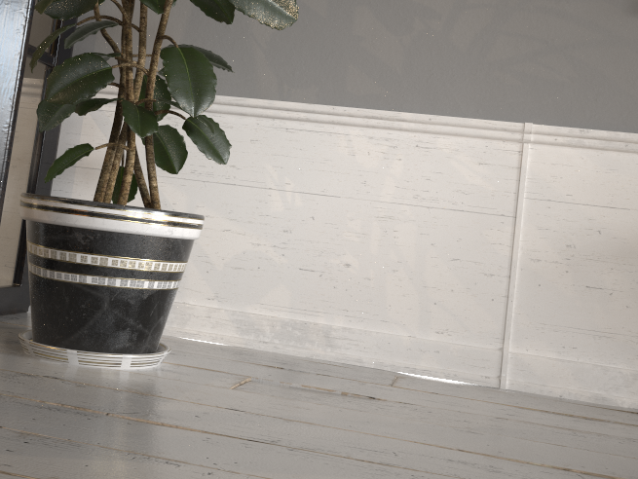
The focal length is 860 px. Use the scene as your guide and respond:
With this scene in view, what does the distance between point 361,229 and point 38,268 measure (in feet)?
2.57

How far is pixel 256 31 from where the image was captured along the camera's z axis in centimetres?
212

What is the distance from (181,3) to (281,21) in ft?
2.06

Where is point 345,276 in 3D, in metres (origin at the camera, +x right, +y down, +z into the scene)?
(0.06, 0.09, 2.07)

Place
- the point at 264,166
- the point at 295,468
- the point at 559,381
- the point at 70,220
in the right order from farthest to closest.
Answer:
the point at 264,166
the point at 559,381
the point at 70,220
the point at 295,468

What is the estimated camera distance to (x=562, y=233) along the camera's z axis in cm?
198

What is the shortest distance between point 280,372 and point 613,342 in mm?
747

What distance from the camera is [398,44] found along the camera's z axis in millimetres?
2053

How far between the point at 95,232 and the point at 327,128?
74 centimetres

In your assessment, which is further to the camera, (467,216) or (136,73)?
(467,216)

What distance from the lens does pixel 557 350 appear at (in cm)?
198

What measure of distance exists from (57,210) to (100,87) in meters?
0.24

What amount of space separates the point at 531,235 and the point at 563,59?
41cm

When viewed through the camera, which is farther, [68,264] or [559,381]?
[559,381]

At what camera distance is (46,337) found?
1.59m

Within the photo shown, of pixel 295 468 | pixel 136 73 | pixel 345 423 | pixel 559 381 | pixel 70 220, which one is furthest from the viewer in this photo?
pixel 559 381

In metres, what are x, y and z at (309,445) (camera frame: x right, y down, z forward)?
(-0.01, 0.28, 1.22)

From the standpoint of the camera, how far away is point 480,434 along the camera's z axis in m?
1.44

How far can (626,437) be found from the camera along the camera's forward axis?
5.19 ft

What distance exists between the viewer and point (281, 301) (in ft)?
6.87

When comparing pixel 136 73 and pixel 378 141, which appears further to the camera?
pixel 378 141

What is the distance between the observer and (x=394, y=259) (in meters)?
2.05

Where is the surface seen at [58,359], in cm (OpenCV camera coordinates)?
(-47, 21, 156)
